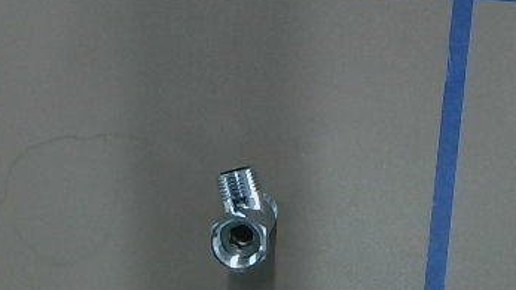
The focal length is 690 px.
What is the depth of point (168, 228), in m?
0.36
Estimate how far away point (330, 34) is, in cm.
34.7
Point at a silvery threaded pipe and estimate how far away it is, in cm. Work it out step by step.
Location: (243, 232)
Edge pixels: (237, 272), (252, 169)
Apparent size = √((252 - 237)² + (272 - 169)²) = 104 px
True size ≈ 4.7 cm
Depth = focal length × true size / apparent size = 690 × 4.7 / 104 = 31.2 cm
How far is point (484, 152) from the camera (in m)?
0.34
